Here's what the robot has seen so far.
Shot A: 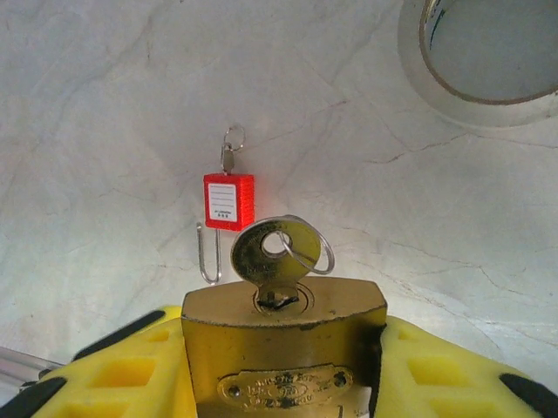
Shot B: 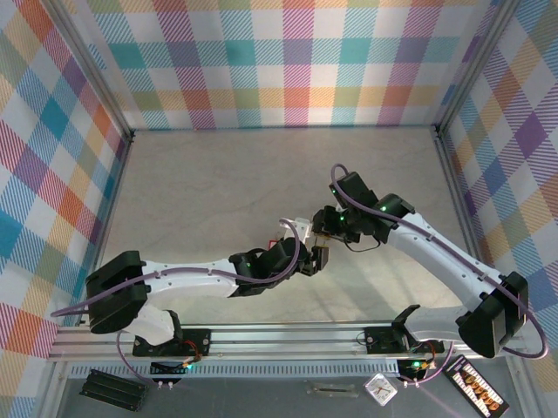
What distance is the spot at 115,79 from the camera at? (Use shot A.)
It's about 343 mm away.
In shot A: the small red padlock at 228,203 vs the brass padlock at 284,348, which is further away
The small red padlock, I'd say.
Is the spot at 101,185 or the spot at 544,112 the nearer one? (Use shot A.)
Pretty sure it's the spot at 544,112.
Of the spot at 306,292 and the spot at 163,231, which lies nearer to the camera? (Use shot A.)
The spot at 306,292 is nearer the lens.
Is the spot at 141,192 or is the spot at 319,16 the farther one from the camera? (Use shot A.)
The spot at 141,192, it's more distant.
